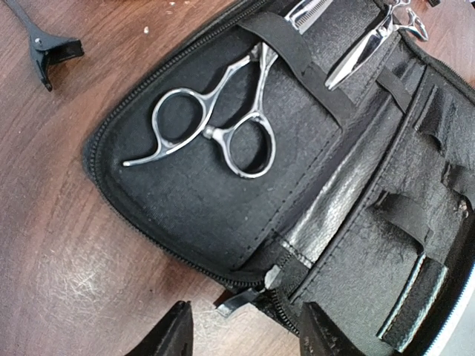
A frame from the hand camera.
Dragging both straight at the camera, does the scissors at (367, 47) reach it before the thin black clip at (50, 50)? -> no
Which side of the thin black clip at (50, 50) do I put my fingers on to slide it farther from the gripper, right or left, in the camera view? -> right
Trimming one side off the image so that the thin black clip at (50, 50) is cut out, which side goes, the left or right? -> left
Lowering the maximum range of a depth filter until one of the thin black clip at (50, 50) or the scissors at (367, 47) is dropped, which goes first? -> the scissors
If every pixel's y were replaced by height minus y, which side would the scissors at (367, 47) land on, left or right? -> right
